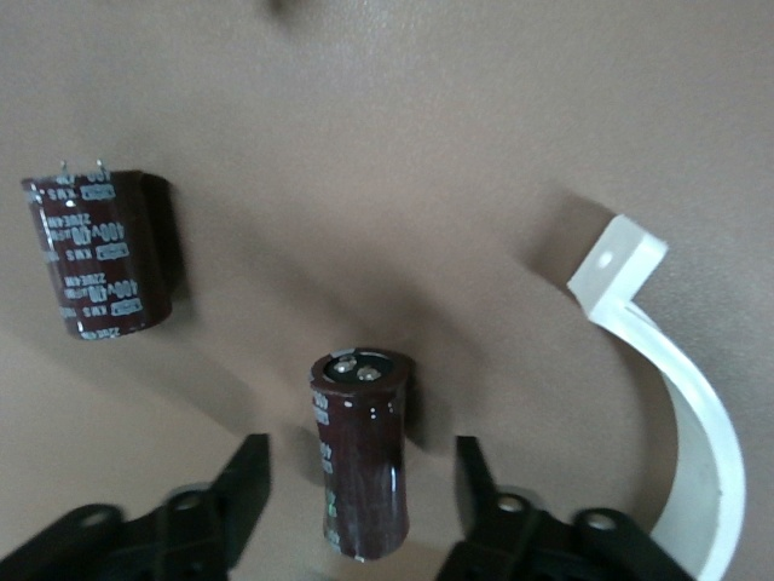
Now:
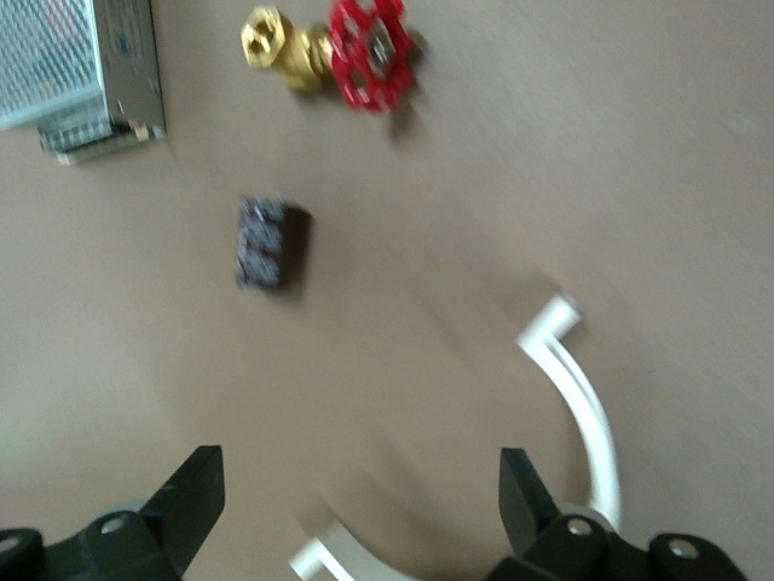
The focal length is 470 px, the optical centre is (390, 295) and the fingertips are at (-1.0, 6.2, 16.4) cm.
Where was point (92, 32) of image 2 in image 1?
out of view
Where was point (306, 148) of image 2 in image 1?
[120, 64]
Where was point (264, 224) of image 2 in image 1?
[86, 220]
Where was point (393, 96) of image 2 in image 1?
out of view
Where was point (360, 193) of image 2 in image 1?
[245, 124]
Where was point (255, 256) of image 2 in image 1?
[90, 282]
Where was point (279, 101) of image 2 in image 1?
out of view
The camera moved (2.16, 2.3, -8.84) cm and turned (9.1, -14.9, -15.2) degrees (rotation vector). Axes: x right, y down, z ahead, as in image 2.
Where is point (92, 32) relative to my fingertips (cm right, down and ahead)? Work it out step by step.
Same point in image 1: out of view, so can't triangulate
Depth by eye ≈ 25.1 cm
Right of the camera ≈ -16.1 cm
Down from the camera ≈ -14.2 cm
From the fingertips = (right, down, depth) − fingertips = (-16.1, -14.2, 25.1) − (-1.0, 6.2, 16.4) = (-15.1, -20.4, 8.7) cm
Between the fingers? no
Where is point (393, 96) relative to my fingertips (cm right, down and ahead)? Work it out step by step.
Same point in image 1: out of view, so can't triangulate
Depth by eye ≈ 20.9 cm
Right of the camera = (x − centre x) × depth / focal length = (393 − 390) × 20.9 / 470 = 0.1 cm
Down from the camera = (y − centre y) × depth / focal length = (96 − 295) × 20.9 / 470 = -8.8 cm
From the fingertips = (right, down, depth) − fingertips = (0.1, -8.8, 20.9) − (-1.0, 6.2, 16.4) = (1.1, -15.0, 4.5) cm
Between the fingers? no
